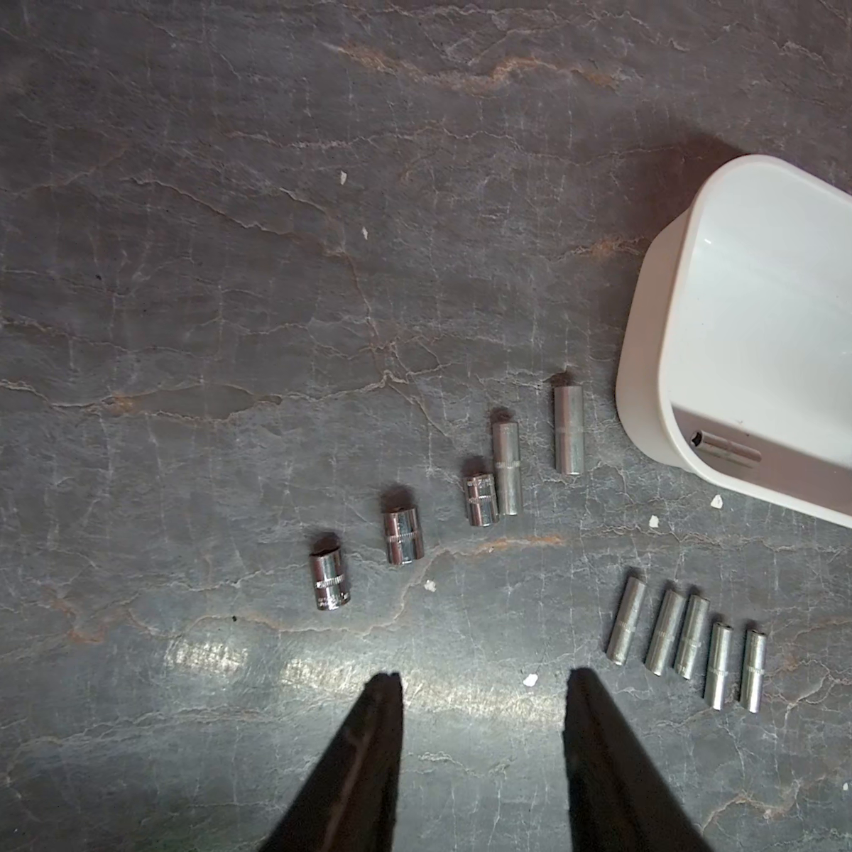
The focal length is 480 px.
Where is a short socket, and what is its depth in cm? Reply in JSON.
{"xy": [399, 522], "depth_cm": 24.0}
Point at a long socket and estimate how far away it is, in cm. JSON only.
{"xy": [631, 601], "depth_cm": 28.5}
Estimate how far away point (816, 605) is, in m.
0.33
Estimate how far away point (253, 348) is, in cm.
24.2
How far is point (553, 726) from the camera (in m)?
0.28
